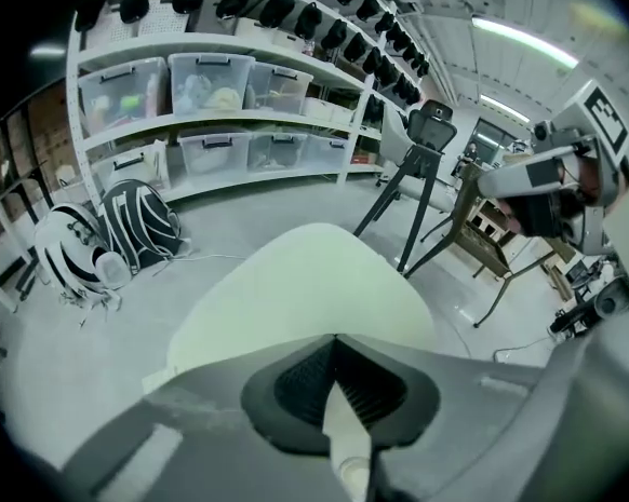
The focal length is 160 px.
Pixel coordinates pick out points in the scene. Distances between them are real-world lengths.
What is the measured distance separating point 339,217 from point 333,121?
0.822 m

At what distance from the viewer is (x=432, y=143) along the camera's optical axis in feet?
3.962

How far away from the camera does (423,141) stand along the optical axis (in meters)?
1.254

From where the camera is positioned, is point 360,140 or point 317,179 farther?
point 360,140

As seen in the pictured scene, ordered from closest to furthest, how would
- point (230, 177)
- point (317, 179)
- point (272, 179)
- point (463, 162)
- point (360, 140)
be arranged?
point (230, 177) → point (272, 179) → point (317, 179) → point (360, 140) → point (463, 162)

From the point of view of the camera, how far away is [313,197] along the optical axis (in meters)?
1.347

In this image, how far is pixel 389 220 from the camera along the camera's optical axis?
4.296 feet

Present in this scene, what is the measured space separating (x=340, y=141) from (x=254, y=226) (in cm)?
103.1

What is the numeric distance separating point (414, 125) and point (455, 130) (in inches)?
15.97

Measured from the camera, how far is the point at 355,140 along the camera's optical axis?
1.355 meters

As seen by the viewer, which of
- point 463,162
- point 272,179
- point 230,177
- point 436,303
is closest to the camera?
point 436,303

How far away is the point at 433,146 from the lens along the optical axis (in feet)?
4.019

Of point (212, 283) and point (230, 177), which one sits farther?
point (230, 177)

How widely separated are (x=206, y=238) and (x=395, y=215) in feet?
4.924

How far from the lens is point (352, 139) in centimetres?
133.8

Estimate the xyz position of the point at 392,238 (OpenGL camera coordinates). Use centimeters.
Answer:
(57.9, 9.7, -112.1)

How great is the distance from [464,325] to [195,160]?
177.1 cm

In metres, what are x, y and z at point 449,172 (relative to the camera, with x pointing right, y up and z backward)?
(3.691, 2.228, -3.394)

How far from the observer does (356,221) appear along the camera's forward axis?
1.177 metres

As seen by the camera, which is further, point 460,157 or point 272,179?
point 460,157

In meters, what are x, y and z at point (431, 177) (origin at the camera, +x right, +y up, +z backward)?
(0.469, 0.302, -0.529)

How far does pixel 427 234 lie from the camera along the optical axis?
117.6 centimetres

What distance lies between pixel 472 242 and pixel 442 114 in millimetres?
1352
